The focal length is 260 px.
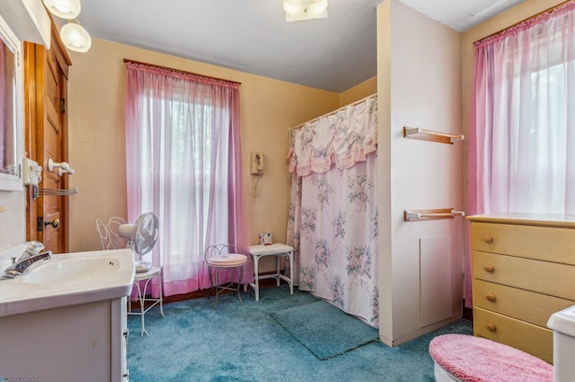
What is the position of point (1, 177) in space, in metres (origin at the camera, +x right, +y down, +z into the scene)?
(-1.18, -0.05, 1.07)

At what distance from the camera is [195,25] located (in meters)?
2.28

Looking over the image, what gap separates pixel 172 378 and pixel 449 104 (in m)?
2.94

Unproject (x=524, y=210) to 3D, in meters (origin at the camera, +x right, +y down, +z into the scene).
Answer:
(1.73, 0.14, 1.93)

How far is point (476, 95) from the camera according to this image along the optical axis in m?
2.22

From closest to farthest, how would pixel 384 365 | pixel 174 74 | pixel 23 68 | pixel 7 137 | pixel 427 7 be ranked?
pixel 7 137, pixel 23 68, pixel 384 365, pixel 427 7, pixel 174 74

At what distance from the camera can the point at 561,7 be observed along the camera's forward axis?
5.88 feet

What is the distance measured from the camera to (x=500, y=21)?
214 centimetres

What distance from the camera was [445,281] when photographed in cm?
222

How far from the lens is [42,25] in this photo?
1.29 meters

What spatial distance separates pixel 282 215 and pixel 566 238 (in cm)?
257

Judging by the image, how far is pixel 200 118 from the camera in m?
2.86

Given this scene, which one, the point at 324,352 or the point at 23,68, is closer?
the point at 23,68

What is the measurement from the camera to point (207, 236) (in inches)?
113

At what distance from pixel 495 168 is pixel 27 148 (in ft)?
10.2

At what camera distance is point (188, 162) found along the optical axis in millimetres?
2800

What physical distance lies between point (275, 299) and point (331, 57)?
2.67 meters

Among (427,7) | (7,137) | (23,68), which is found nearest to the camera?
(7,137)

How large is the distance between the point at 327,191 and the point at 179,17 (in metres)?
2.05

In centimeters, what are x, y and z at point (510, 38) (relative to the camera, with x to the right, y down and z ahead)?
(171, -116, 204)

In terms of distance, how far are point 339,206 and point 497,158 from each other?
1.32 metres

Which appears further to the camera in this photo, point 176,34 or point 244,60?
point 244,60

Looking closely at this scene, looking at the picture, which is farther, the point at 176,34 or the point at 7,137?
the point at 176,34
